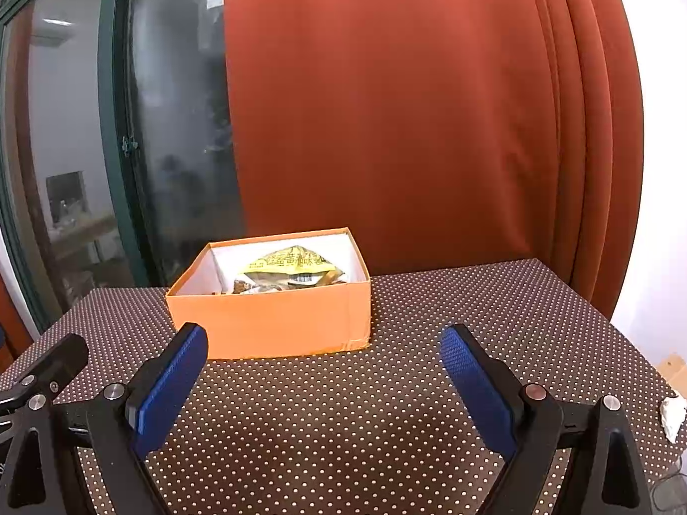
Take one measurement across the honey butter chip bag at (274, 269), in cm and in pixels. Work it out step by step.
Actual span ≈ 14.1 cm
Edges: (241, 273), (330, 263)
Span in the image = √((330 - 241)² + (273 - 263)²) = 90 px
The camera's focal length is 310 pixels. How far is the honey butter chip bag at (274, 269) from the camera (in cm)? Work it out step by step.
Distance = focal length · actual span / span in the image = 310 · 14.1 / 90 = 48.6 cm
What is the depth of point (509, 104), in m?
0.48
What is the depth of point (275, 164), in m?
0.55
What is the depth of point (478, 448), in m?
0.23
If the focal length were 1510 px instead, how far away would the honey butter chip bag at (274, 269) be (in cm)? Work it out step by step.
Distance = focal length · actual span / span in the image = 1510 · 14.1 / 90 = 236.6 cm
